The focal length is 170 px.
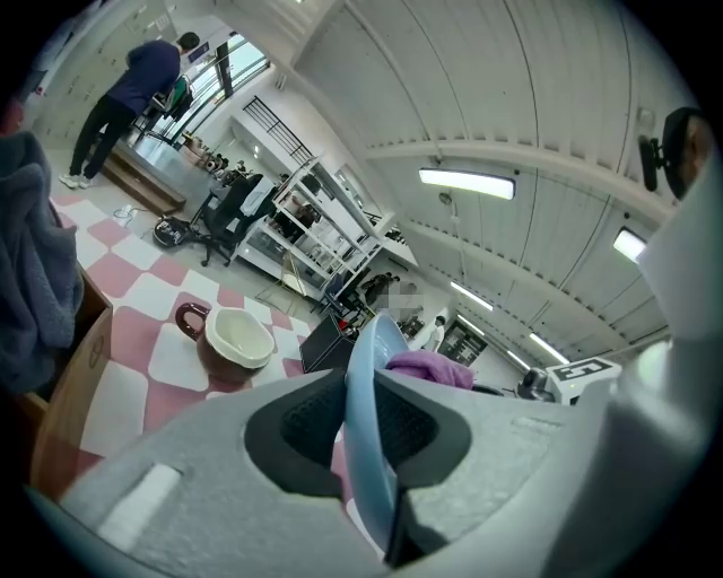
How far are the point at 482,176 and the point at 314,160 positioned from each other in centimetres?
198.6

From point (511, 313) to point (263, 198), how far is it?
202.65 inches

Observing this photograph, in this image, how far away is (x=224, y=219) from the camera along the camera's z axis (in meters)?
1.36

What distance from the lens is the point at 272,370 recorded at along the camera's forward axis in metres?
0.26

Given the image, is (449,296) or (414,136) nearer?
(414,136)

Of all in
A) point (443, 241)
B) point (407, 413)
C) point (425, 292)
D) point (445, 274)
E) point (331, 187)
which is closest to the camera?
point (407, 413)

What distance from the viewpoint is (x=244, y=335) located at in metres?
0.22

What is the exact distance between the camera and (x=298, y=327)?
45.0 centimetres

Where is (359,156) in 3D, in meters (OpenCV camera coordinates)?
(0.054, -2.311, 2.612)

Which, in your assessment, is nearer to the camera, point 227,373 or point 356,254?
point 227,373

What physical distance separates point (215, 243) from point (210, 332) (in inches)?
85.88

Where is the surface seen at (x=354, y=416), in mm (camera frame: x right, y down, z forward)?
(-2, 79, 89)

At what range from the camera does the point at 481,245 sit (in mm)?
2551

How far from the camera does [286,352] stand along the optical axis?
0.33 m

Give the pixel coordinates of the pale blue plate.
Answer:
(372, 457)

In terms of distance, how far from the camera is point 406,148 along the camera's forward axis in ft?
6.24

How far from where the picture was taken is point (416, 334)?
4.66m

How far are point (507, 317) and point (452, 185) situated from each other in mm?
3725
